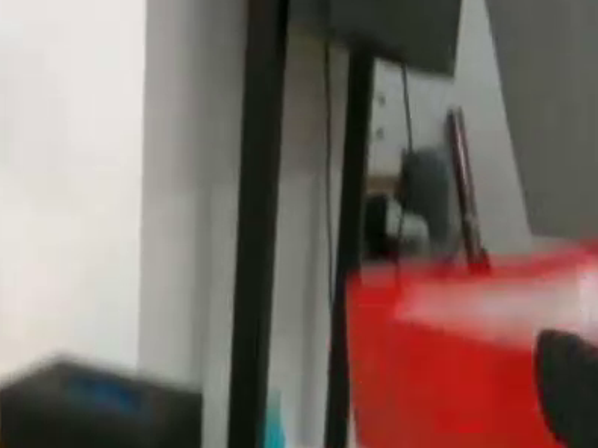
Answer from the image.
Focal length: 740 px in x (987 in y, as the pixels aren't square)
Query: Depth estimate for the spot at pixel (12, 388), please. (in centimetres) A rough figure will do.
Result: 78cm
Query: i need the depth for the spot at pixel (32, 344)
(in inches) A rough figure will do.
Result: 36in
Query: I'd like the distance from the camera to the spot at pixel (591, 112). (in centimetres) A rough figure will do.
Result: 168cm
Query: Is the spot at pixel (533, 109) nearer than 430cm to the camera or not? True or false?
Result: true
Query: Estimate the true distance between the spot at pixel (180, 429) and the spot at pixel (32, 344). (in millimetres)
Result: 256mm
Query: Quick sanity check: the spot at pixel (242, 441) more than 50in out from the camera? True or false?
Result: false
